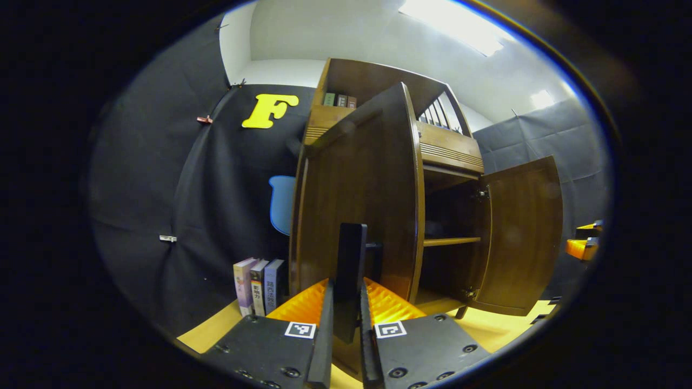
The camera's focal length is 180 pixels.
Camera-to-point (282,236) range? Estimated at 765 millimeters.
What is the distance between the camera and point (302,112)? Its depth is about 910 millimeters.
depth from camera for point (473,127) The camera is 1685 millimeters from point (473,127).
distance from camera to point (390,221)? The depth is 156 millimeters.
Range to point (283,277)? Somewhere near 498 millimeters.
Point (352,264) — depth? I'd estimate 114 millimeters.
